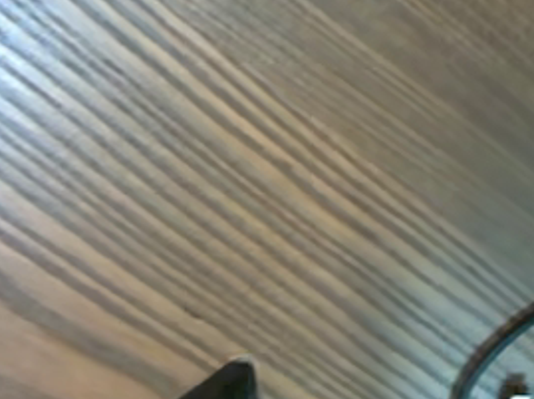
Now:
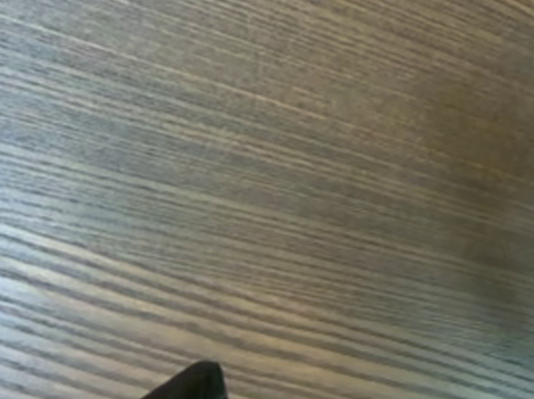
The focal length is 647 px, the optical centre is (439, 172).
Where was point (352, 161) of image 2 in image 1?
[509, 59]
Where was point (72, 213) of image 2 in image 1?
[214, 2]
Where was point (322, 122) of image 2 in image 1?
[499, 6]
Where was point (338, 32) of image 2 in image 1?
out of view
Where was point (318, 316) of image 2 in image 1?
[407, 202]
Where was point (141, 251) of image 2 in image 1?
[267, 69]
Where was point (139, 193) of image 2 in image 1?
[290, 9]
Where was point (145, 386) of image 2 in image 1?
[214, 207]
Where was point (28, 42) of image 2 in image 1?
out of view
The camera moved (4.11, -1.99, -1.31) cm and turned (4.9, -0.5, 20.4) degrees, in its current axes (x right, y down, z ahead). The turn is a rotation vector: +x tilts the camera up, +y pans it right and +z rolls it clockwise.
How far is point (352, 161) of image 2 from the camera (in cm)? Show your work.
Same point in image 1: (509, 59)
Lens distortion: small
With the camera's turn undone = (509, 59) rotated by (-4.9, 0.5, -20.4) degrees = (480, 96)
Shift in x = 480 - 352 = 128 px
Pixels from centre = 480 - 439 = 41 px
Depth = (focal length * move right - pixels from centre * move ahead) / shift = (647 * 4.11 - 41 * (-1.31)) / 128 = (2659.17 - (-53.71)) / 128 = 2712.88 / 128 = 21.2 cm
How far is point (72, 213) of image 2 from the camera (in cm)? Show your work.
Same point in image 1: (214, 2)
Lens distortion: small
With the camera's turn undone = (214, 2) rotated by (-4.9, 0.5, -20.4) degrees = (188, 145)
Shift in x = 188 - 72 = 116 px
Pixels from centre = 188 - 439 = -251 px
Depth = (focal length * move right - pixels from centre * move ahead) / shift = (647 * 4.11 - (-251) * (-1.31)) / 116 = (2659.17 - 328.81) / 116 = 2330.36 / 116 = 20.1 cm
